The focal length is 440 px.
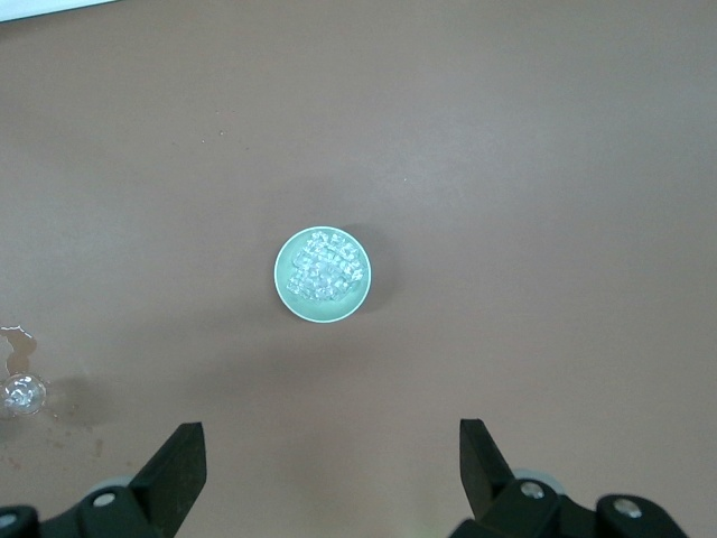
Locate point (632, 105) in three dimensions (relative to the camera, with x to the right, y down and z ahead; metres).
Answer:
(0.387, -0.235, 0.612)

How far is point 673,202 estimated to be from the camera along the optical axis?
62.5 cm

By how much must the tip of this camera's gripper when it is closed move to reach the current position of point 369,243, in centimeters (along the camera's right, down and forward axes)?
(2.3, -10.0, 48.2)

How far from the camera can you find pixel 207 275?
65.9cm

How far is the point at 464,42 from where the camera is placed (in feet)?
2.00

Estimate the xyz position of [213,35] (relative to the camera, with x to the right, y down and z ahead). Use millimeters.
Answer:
(-212, -338, 617)

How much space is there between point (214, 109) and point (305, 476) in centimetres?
58.3

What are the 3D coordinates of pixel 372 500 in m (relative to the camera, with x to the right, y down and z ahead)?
(0.018, 0.370, 0.694)

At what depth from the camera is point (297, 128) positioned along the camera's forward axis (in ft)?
2.06

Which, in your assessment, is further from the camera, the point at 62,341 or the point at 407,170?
the point at 62,341

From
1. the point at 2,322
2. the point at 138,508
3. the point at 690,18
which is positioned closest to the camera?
the point at 138,508

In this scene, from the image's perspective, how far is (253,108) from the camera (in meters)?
0.63

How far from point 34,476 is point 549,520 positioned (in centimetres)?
88.6

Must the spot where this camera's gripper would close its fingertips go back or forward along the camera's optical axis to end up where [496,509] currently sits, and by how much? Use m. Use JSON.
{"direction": "back", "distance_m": 0.064}

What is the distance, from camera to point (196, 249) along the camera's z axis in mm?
655

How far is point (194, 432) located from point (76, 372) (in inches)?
26.36

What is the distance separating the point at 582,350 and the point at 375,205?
0.38 metres

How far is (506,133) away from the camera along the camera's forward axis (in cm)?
62.2

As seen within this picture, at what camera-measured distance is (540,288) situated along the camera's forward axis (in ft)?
2.12

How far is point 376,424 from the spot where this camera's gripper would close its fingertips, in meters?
0.55

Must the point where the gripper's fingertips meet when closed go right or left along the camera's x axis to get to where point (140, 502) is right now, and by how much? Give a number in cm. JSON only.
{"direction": "left", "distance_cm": 4.5}

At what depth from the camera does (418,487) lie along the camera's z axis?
68.9cm

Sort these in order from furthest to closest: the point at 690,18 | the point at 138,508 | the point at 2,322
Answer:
the point at 2,322 > the point at 690,18 > the point at 138,508

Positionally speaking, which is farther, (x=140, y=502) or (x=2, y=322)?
(x=2, y=322)

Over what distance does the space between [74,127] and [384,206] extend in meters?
0.48

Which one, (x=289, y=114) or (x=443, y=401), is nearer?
(x=289, y=114)

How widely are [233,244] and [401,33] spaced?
15.37 inches
